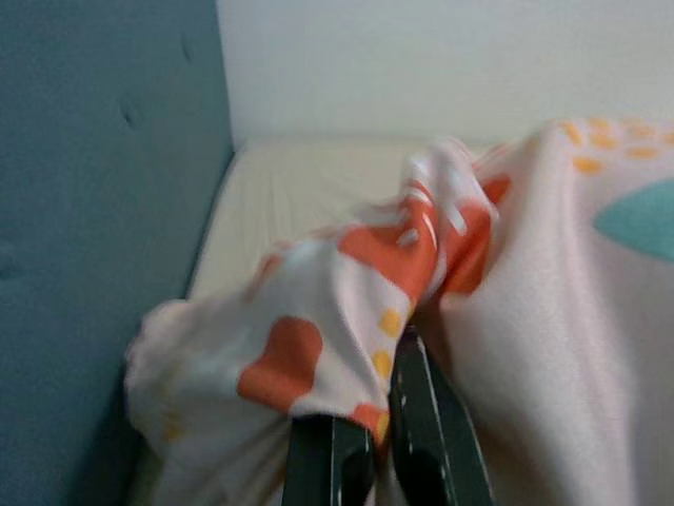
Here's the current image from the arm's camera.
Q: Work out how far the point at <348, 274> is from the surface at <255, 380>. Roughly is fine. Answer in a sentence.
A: My estimate is 27 mm.
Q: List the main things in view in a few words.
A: patterned cloth, black gripper, blue-grey panel, cream surface, white wall
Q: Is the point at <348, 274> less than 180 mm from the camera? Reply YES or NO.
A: YES
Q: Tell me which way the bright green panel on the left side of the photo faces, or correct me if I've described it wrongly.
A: The panel on the left is blue-grey, not bright green, and it faces right.
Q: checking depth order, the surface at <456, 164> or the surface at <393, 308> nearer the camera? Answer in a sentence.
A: The surface at <393, 308> is nearer.
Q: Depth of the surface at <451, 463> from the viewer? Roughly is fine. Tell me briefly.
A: 65 mm, roughly.
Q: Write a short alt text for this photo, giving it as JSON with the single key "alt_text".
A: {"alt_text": "A dark gripper pinching a patterned cloth above a pale surface, beside a blue-grey panel"}
